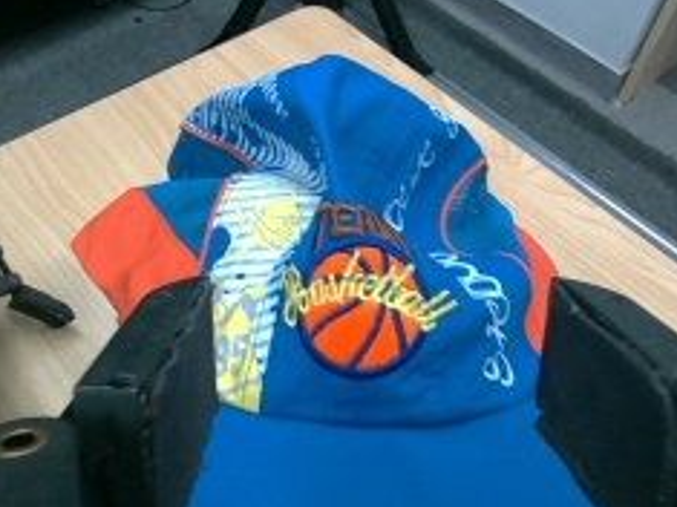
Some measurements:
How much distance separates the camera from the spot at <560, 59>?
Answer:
approximately 62.9 inches
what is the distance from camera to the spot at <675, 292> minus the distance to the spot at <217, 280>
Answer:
approximately 12.2 inches
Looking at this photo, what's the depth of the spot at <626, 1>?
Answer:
approximately 55.0 inches
